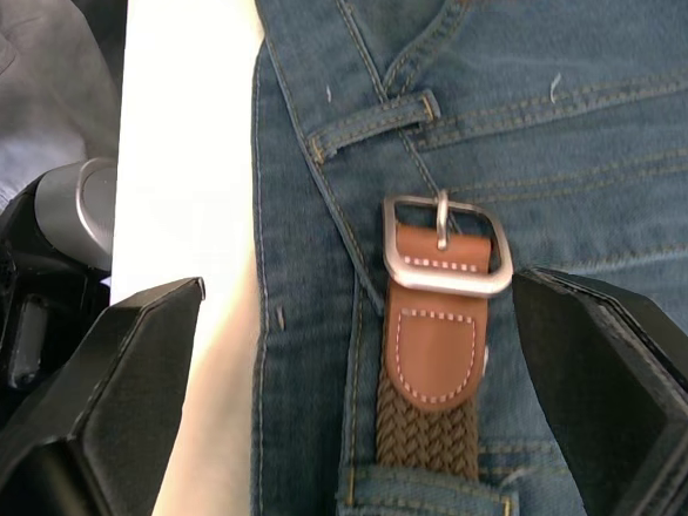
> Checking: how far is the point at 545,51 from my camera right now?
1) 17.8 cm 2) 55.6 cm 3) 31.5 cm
1
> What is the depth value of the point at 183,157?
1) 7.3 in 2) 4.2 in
1
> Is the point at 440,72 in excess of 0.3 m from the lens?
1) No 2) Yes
1
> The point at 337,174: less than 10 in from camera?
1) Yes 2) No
1
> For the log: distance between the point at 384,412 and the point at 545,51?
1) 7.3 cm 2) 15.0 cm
2
